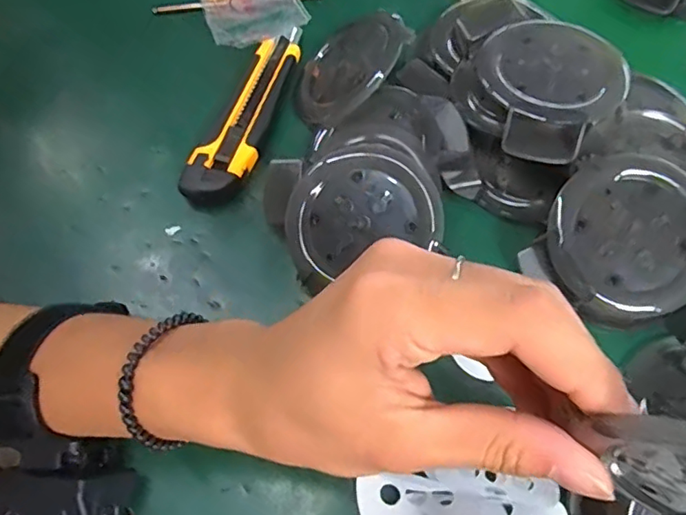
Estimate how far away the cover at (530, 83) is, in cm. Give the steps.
Opposite edges: (597, 34), (504, 152)
True size parallel to the image plane ~ 9.4 cm
Apparent size = sqrt((597 - 504)**2 + (152 - 34)**2) = 150 px
Focal length ~ 550 px
Distance from the camera = focal length * true size / apparent size = 550 * 9.4 / 150 = 34.5 cm
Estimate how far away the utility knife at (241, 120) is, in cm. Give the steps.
Opposite edges: (300, 29), (190, 202)
True size parallel to the image plane ~ 14.2 cm
Apparent size = sqrt((300 - 190)**2 + (202 - 29)**2) = 205 px
Distance from the camera = focal length * true size / apparent size = 550 * 14.2 / 205 = 38.1 cm
